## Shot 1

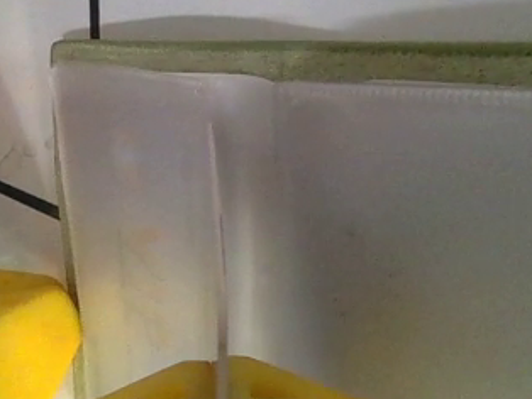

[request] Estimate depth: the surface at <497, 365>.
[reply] 0.08 metres.
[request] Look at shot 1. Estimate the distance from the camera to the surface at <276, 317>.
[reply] 0.11 metres.
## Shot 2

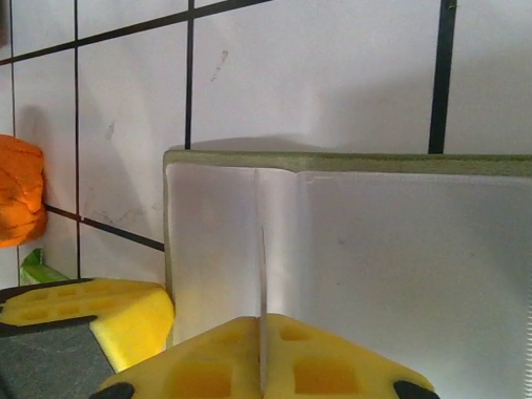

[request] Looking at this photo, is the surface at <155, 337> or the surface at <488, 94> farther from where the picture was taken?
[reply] The surface at <155, 337>.
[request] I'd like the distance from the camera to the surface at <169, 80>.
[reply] 0.18 metres.
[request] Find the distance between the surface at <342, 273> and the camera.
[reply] 0.12 metres.
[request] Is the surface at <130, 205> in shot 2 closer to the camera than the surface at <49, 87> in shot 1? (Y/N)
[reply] N.
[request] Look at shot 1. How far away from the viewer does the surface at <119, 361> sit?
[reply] 0.15 metres.
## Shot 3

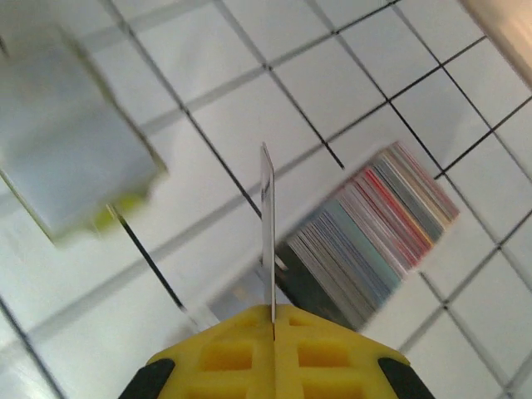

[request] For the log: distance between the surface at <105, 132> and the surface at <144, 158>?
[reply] 0.04 metres.
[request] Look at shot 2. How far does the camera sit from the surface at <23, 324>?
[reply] 0.14 metres.
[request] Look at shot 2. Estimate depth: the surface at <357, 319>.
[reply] 0.11 metres.
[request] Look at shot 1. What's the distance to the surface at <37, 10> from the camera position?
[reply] 0.16 metres.
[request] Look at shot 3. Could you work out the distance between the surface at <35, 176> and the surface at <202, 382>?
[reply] 0.26 metres.
